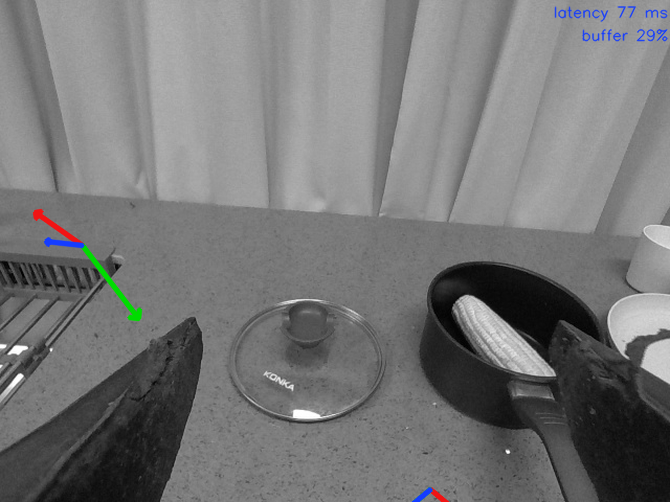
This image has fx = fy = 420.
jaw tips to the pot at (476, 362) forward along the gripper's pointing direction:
7.6 inches
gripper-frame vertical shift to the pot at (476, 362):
7.7 inches down
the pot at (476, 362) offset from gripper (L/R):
4.5 inches right
